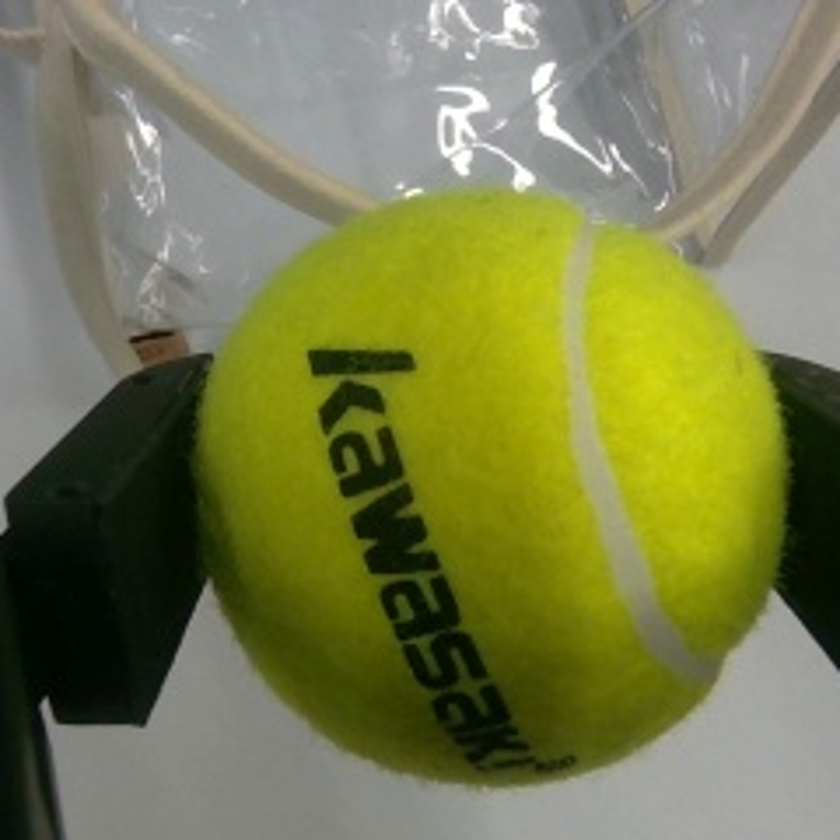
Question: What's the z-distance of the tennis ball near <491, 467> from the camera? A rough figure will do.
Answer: 7 centimeters

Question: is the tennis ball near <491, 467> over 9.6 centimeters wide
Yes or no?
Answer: no

